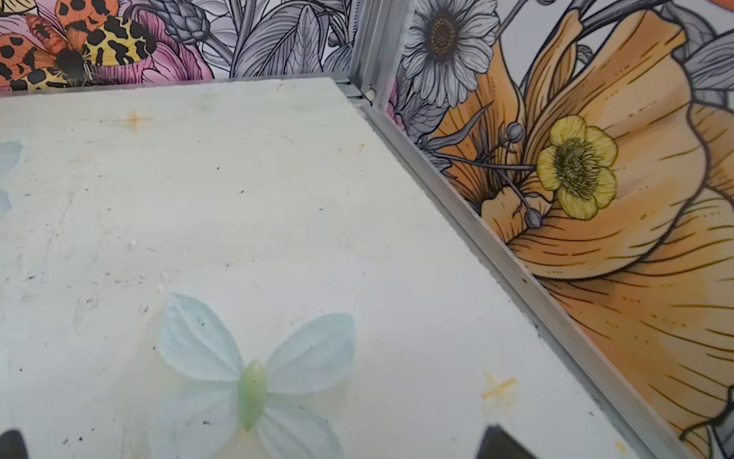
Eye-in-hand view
### The surface at <336, 270>: less than 18 cm from camera? Reply YES or NO.
NO.

### Which is the more faraway one, the surface at <528, 410> or the surface at <287, 219>?
surface at <287, 219>

### The surface at <528, 410> is how far from the surface at <424, 305>, in centimetres?
6.6

### What's the range from the camera to the surface at <424, 305>, in centimetres?
27.8

